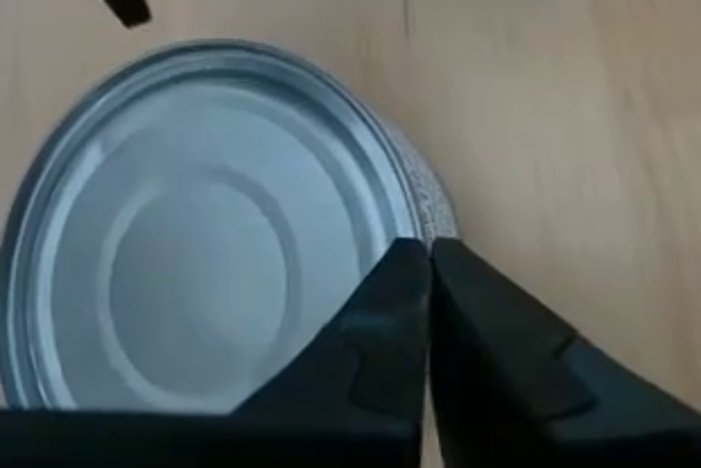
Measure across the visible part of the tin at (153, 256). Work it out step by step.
Physical span ≈ 7.9 cm
Endpoints: (3, 376), (353, 98)
Span in pixels = √((353 − 3)² + (376 − 98)²) = 447 px
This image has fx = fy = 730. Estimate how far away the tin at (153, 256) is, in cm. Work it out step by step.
Depth = focal length × physical span / span in pixels = 730 × 7.9 / 447 = 12.9 cm
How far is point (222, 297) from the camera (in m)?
0.129
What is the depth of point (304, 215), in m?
0.124
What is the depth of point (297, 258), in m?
0.124
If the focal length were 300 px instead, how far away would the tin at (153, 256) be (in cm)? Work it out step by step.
Depth = focal length × physical span / span in pixels = 300 × 7.9 / 447 = 5.3 cm
